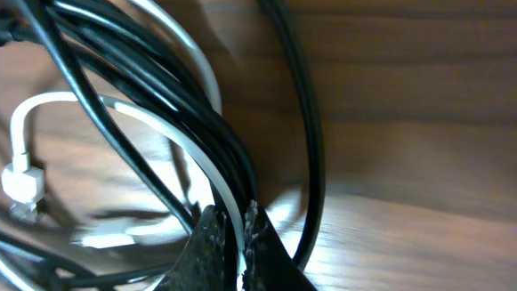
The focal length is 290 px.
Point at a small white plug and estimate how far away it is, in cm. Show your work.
Pixel: (23, 183)
Edge pixels: (2, 183), (44, 183)
Apparent size = 44 − 2 = 42 px
Actual size ≈ 1.7 cm
Depth = focal length × actual size ÷ apparent size = 290 × 1.7 ÷ 42 = 11.7 cm
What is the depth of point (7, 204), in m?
0.128
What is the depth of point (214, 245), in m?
0.069
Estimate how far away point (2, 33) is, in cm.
9.3
